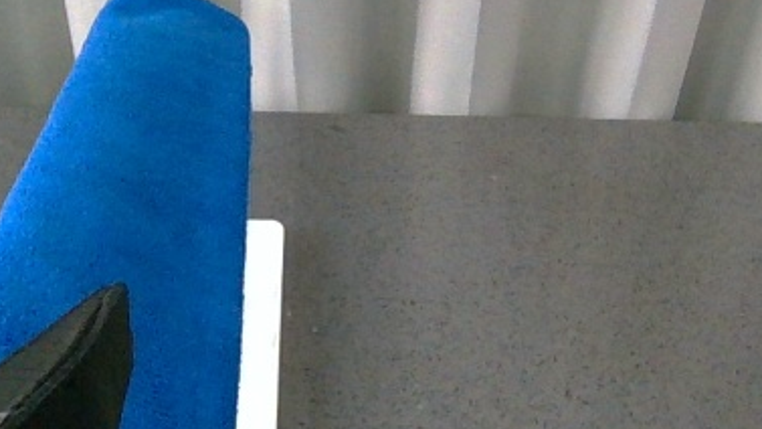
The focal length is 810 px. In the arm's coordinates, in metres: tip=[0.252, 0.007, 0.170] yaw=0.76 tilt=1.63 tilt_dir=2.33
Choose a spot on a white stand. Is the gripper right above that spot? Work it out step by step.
White stand: at (257, 401)
Spot straight below the gripper: below the image
Error right in the image ≈ -0.065 m
Error up in the image ≈ 0.241 m
Image right, in the arm's axes = (cos(yaw), sin(yaw)) = (cos(0.76), sin(0.76)) = (0.725, 0.689)
Image up, in the arm's axes = (-sin(yaw), cos(yaw)) = (-0.689, 0.725)
Move = error right × image right + error up × image up = -0.065 × (0.725, 0.689) + 0.241 × (-0.689, 0.725) = (-0.213, 0.130) m
New position = tip + move = (0.252, 0.007) + (-0.213, 0.130) = (0.039, 0.137) m
Length of the move = √((-0.213)² + 0.130²) = 0.250 m
Lined up (within 0.02 m)? 0.250 ≥ 0.02, so no
